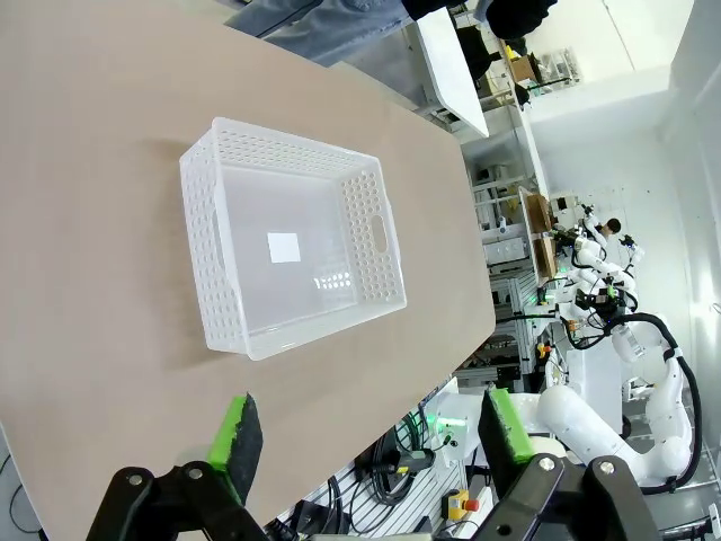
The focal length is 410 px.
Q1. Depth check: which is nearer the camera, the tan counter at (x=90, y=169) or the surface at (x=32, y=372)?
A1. the surface at (x=32, y=372)

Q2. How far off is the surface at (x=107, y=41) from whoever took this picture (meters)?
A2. Looks like 0.302 m.

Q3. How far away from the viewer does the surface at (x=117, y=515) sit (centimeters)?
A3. The depth is 7.3 cm.

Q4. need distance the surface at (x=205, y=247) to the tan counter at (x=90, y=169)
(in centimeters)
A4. approx 12.9 cm

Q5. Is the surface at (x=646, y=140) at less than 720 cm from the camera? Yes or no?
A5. Yes

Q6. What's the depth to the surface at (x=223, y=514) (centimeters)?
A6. 7.9 cm or so.

